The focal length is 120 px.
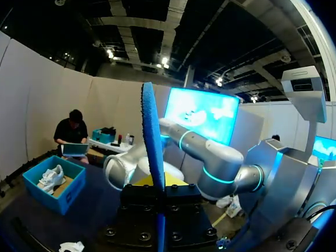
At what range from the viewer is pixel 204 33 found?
3.210 metres

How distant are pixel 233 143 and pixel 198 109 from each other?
123.1cm

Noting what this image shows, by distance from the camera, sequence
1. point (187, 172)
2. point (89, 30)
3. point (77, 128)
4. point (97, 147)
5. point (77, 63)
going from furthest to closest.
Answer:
point (77, 63)
point (89, 30)
point (187, 172)
point (97, 147)
point (77, 128)

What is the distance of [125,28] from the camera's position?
10.836ft

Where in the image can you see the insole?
[152,134]

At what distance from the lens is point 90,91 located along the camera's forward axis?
7.563 feet

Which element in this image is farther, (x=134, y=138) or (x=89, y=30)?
(x=89, y=30)

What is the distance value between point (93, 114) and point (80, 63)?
445.0 centimetres

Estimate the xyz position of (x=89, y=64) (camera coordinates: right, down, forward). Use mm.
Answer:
(-4136, -3265, 4920)

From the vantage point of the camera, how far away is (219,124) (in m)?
1.508

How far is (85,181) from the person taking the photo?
2.159 ft

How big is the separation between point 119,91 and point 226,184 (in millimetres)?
2456

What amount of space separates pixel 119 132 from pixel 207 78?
5580mm

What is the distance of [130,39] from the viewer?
12.858 feet

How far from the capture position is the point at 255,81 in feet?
15.173

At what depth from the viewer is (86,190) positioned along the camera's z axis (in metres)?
0.609

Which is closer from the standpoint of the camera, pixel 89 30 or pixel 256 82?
pixel 89 30

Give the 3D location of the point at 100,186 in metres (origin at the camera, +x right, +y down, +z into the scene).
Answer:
(-0.488, 0.445, 0.715)
